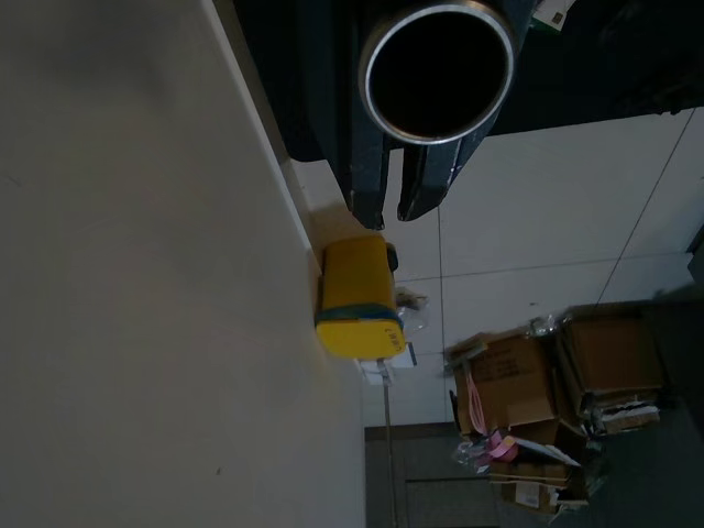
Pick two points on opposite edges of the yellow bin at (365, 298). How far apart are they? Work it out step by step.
Physical size: about 18.6 cm
Edge pixels: (320, 303), (394, 295)
Size in pixels = sqrt((394 - 320)^2 + (303 - 295)^2) = 74 px
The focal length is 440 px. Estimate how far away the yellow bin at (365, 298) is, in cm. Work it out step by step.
Depth = focal length * physical size / size in pixels = 440 * 18.6 / 74 = 110.6 cm
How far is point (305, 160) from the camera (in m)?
0.979
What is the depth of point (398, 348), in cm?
111.6
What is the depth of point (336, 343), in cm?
111.1
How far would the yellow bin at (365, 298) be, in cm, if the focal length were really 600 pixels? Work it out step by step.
Depth = focal length * physical size / size in pixels = 600 * 18.6 / 74 = 150.8 cm
